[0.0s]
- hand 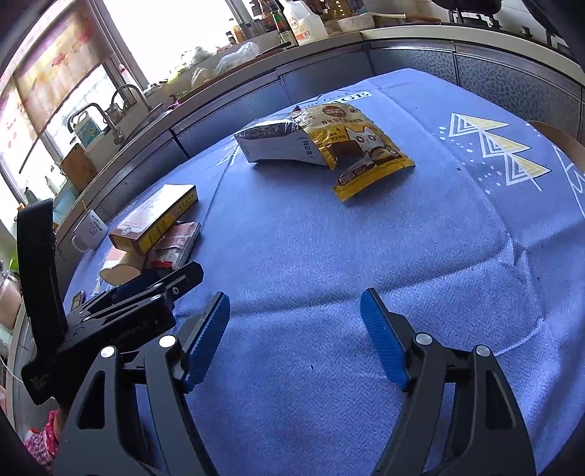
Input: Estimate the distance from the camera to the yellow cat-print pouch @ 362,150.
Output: ~16.2 cm
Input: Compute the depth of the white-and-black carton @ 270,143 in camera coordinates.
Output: ~21.8 cm
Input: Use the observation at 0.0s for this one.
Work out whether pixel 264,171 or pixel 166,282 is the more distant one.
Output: Pixel 264,171
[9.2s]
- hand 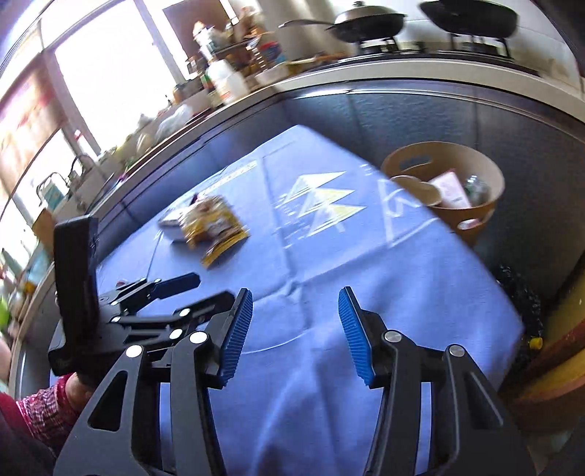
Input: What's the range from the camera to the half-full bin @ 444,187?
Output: ~31.8 cm
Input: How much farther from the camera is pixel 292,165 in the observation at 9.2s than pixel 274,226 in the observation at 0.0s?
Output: 19.9 cm
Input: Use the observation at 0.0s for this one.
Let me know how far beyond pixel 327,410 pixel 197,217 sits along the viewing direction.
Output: ~16.4 cm
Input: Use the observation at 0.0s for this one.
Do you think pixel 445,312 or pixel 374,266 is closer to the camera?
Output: Pixel 445,312
